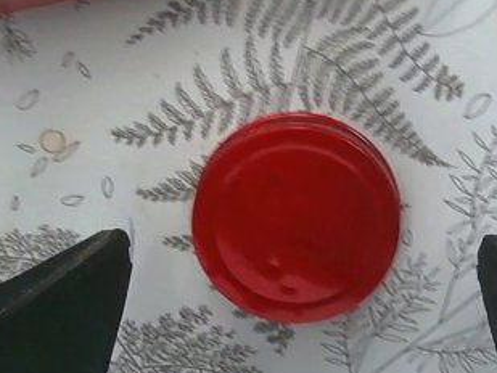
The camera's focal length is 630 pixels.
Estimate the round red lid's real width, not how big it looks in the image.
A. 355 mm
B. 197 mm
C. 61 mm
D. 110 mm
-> C
